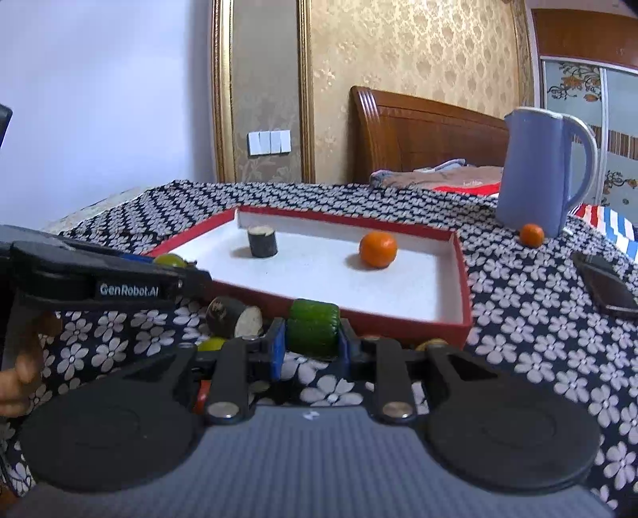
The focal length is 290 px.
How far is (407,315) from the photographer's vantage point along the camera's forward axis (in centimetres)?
25.4

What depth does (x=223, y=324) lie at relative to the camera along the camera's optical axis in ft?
0.715

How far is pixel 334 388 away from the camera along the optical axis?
180 mm

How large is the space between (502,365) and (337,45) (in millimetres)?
1418

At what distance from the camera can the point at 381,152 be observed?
1288mm

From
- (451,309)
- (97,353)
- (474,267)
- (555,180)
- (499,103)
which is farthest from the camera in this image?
(499,103)

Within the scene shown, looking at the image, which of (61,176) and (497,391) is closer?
(497,391)

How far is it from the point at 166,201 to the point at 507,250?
0.720 m

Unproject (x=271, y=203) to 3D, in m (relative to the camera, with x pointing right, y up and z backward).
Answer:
(-0.080, 0.102, -0.611)

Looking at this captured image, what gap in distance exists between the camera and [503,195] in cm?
48.3

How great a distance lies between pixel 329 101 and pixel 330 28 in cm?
37.9

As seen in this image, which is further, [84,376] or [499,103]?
[499,103]

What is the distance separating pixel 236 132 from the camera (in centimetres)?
104.9

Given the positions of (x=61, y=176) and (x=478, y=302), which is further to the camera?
(x=61, y=176)

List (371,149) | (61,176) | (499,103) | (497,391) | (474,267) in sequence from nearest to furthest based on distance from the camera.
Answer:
(497,391)
(474,267)
(61,176)
(371,149)
(499,103)

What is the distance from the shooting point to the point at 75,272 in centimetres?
8.8

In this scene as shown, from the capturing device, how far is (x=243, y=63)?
96.2cm

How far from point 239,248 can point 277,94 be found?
92.7 centimetres

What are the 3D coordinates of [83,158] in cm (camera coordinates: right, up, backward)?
(-85.4, 35.4, -84.2)

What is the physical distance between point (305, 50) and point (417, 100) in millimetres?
704

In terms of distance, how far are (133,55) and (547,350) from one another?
1362 mm

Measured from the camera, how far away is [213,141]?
1.019 meters

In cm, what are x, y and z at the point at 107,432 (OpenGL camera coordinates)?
(-4.1, -3.6, -4.1)
